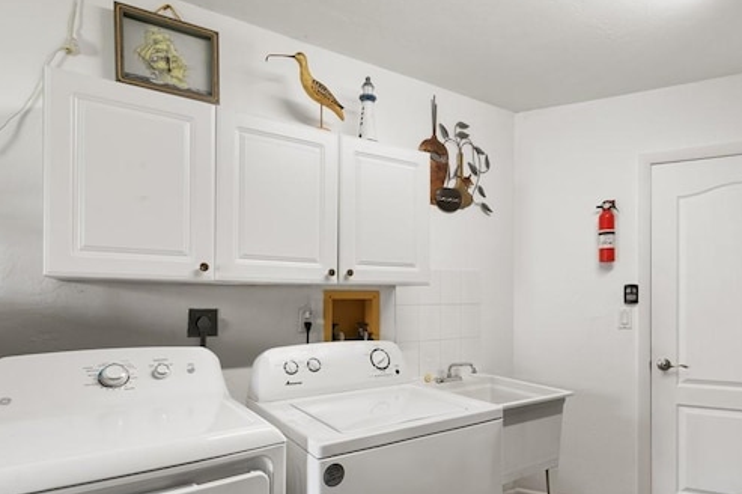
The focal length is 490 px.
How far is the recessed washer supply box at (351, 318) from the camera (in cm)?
238.1
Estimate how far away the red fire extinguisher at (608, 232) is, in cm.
279.5
